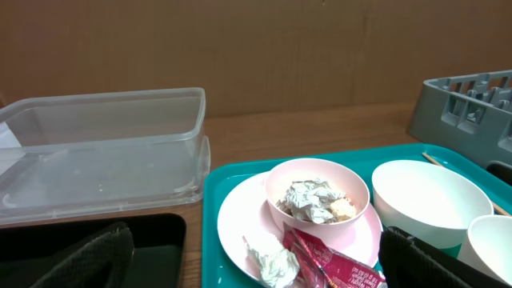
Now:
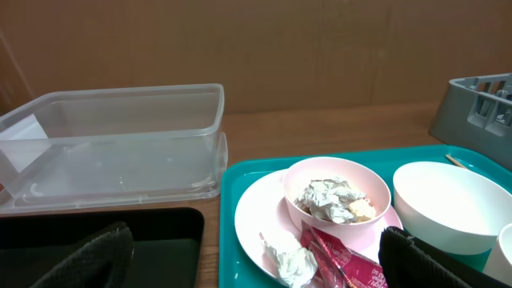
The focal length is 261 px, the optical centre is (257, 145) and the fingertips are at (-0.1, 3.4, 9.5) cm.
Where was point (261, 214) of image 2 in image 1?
[244, 216]
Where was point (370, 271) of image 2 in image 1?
[350, 269]
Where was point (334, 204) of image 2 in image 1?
[314, 204]
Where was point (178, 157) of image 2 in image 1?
[160, 162]
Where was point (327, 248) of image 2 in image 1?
[308, 248]
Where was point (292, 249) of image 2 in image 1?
[274, 251]
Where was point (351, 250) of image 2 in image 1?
[332, 250]
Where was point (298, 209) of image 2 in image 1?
[279, 211]
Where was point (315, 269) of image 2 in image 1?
[297, 269]
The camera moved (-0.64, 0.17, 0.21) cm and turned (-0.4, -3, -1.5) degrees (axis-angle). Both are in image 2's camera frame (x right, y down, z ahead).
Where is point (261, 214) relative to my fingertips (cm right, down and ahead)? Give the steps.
In image 1: (244, 216)
Lens distortion: small
Without the rotation = (244, 216) rotated by (0.4, 3, 1.5) degrees = (256, 214)
Disparity in x = 256 - 261 = -5 px, too small to triangulate
Depth ≈ 32.3 cm
Right of the camera = (x - centre x) * depth / focal length = (261 - 257) * 32.3 / 261 = 0.5 cm
Down from the camera = (y - centre y) * depth / focal length = (214 - 145) * 32.3 / 261 = 8.5 cm
From the fingertips = (right, down, depth) - fingertips = (0.5, 8.5, 32.3) - (-0.1, 3.4, 9.5) = (0.6, 5.1, 22.8) cm
Between the fingers? no
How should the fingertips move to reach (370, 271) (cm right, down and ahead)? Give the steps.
In image 1: (350, 269)
Lens distortion: small
Without the rotation = (350, 269) rotated by (0.4, 3, 1.5) degrees = (362, 272)
Disparity in x = 362 - 370 = -8 px, too small to triangulate
Depth ≈ 22.3 cm
Right of the camera ≈ 9.8 cm
Down from the camera ≈ 10.9 cm
From the fingertips = (right, down, depth) - fingertips = (9.8, 10.9, 22.3) - (-0.1, 3.4, 9.5) = (9.9, 7.5, 12.8) cm
Between the fingers? no
